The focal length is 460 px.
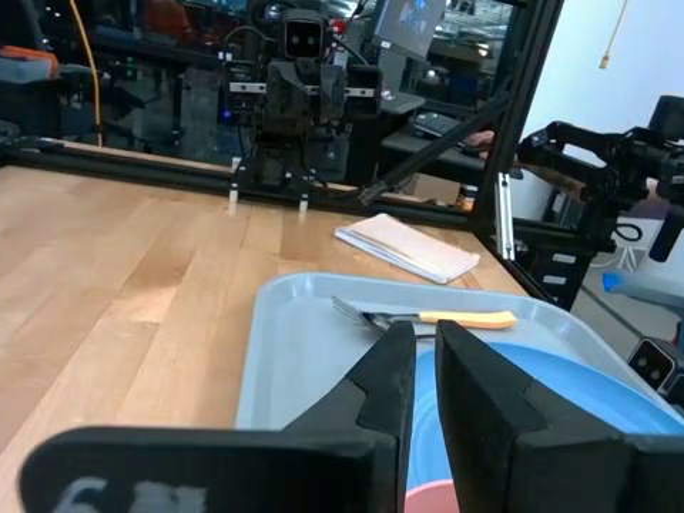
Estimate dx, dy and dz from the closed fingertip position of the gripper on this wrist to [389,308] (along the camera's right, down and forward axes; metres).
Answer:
(0.035, 0.038, 0.405)

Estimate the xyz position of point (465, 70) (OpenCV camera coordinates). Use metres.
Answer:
(0.938, -1.412, 3.434)

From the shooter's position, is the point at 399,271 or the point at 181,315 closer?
the point at 181,315

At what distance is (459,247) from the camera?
0.75 meters

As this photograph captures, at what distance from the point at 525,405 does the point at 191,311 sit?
428 mm

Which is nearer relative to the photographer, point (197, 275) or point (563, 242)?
point (197, 275)

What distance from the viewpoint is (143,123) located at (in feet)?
10.76

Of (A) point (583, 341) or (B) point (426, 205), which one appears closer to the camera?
(A) point (583, 341)

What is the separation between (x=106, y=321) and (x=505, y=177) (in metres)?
0.65

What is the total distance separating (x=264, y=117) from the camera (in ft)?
1.98

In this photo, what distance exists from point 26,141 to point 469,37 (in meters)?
3.29

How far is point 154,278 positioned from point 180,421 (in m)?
0.21

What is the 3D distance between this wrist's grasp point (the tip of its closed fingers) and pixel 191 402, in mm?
293

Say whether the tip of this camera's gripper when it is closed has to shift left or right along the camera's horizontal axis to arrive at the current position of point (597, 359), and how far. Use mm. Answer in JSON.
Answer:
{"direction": "right", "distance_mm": 248}

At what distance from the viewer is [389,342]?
0.297ft

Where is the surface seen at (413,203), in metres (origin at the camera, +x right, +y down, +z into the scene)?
(0.134, -0.099, 0.846)

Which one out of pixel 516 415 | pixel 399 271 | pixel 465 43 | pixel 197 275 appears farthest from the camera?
pixel 465 43

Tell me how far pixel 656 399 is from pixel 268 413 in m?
0.34

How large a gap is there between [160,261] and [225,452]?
53.5cm

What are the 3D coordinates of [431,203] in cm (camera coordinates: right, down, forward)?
(17.1, -10.2, 87.1)

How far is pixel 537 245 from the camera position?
828mm

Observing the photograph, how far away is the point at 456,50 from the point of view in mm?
3405

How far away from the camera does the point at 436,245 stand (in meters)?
0.71

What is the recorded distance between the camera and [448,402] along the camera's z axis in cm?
8.8

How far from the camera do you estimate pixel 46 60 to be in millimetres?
2027

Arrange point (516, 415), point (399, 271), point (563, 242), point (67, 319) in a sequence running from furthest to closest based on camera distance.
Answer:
point (563, 242), point (399, 271), point (67, 319), point (516, 415)

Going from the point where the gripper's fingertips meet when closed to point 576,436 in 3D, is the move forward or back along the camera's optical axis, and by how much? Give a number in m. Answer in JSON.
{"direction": "back", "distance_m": 0.054}
